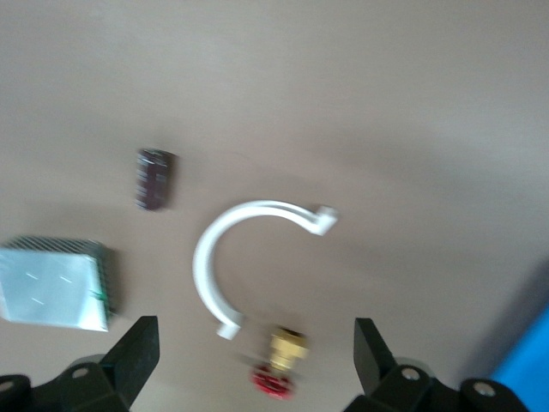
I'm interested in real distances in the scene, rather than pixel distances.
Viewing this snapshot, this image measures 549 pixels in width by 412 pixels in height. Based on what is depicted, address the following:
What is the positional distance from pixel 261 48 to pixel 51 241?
0.33 metres

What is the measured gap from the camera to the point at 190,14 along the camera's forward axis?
12.41 inches

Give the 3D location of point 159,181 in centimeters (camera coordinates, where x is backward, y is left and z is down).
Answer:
(-35.1, 12.5, -3.0)

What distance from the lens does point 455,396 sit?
10.0cm

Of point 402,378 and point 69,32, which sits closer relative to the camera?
point 402,378

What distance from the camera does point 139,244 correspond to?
1.300 ft

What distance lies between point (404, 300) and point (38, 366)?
20.16 inches

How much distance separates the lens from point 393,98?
12.60 inches

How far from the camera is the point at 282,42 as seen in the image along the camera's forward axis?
31.5 cm

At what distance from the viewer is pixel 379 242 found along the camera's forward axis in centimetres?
36.5

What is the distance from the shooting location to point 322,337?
410 mm

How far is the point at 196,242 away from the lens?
388 millimetres

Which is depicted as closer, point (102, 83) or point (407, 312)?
point (102, 83)

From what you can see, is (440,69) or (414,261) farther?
(414,261)

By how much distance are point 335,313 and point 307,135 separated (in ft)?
0.70

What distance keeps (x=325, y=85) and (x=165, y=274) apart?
0.930 feet

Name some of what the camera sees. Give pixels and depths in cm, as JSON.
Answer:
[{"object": "capacitor", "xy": [154, 179], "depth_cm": 34.7}, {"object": "white clip", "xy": [205, 258], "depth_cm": 37.4}, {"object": "worktop", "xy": [385, 111], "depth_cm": 32.4}]

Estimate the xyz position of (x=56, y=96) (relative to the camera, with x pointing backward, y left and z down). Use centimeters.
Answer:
(-35.2, 23.6, -12.1)
